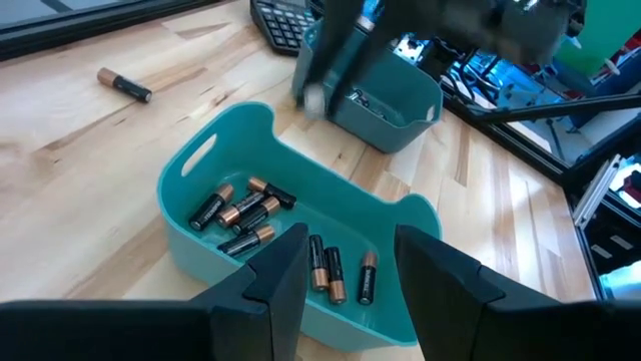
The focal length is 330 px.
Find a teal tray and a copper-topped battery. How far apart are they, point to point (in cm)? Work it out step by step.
Teal tray: pixel (355, 220), depth ~ 32.6 cm
Copper-topped battery: pixel (258, 186), depth ~ 30.6 cm
Gap across the image ~ 9.9 cm
Depth gap = 32.6 - 30.6 = 2.0 cm
Distance = sqrt(gap across the image**2 + depth gap**2) = sqrt(9.9**2 + 2.0**2) = 10.1 cm
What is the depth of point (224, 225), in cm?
27.0
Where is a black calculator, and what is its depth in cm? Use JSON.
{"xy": [283, 19], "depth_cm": 52.6}
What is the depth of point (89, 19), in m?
0.348
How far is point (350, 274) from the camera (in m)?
0.301
